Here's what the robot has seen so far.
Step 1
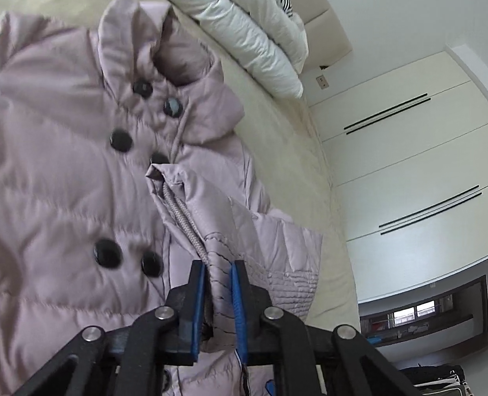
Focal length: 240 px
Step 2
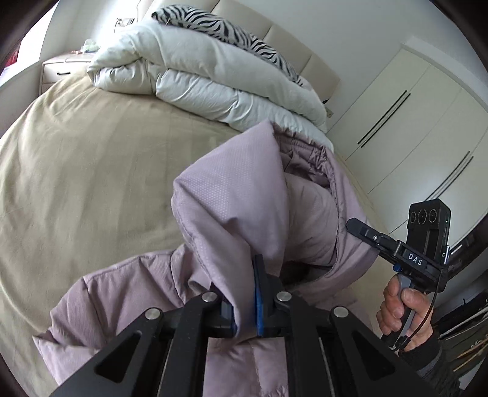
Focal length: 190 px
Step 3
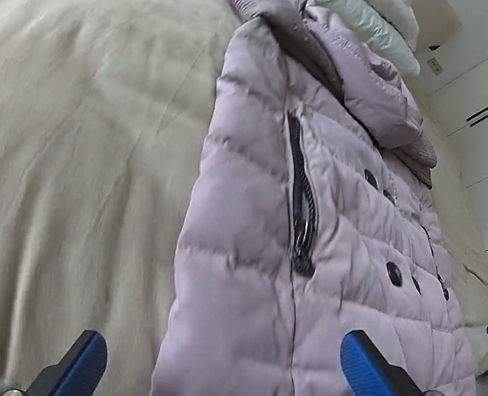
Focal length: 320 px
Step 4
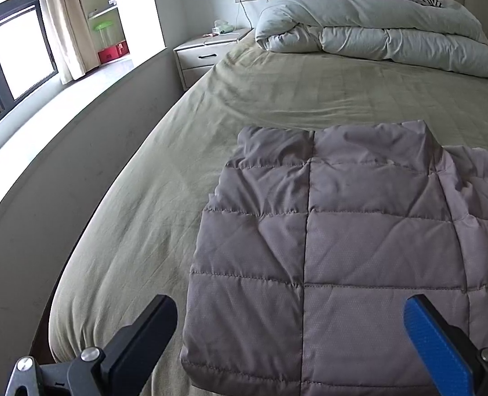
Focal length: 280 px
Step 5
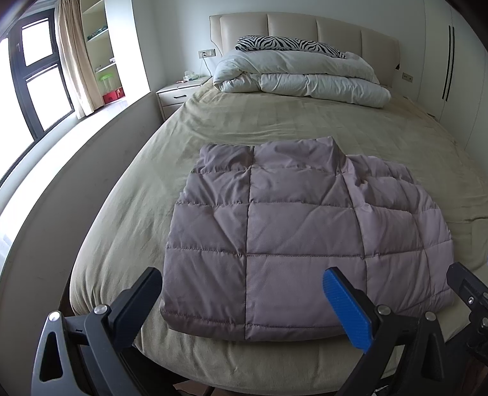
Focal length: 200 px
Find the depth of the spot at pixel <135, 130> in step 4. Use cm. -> 149
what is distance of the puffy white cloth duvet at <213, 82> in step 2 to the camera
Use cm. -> 46
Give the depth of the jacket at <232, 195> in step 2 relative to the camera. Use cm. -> 12
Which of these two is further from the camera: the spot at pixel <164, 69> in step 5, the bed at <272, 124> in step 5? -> spot at pixel <164, 69> in step 5
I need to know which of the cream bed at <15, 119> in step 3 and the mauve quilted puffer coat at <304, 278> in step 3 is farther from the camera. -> mauve quilted puffer coat
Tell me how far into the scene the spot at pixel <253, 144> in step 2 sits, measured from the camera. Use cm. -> 14
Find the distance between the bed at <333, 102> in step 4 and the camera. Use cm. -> 59
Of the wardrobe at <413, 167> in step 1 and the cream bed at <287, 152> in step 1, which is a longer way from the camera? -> wardrobe
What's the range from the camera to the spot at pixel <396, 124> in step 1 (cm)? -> 178
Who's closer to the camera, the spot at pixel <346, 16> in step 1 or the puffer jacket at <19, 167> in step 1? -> puffer jacket at <19, 167> in step 1
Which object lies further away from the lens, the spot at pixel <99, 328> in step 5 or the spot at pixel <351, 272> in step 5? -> spot at pixel <351, 272> in step 5
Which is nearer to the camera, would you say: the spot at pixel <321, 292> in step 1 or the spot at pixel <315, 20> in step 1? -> spot at pixel <321, 292> in step 1
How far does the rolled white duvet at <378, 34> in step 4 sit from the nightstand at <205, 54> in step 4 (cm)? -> 122
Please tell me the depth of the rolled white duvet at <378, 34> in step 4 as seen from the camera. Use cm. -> 77
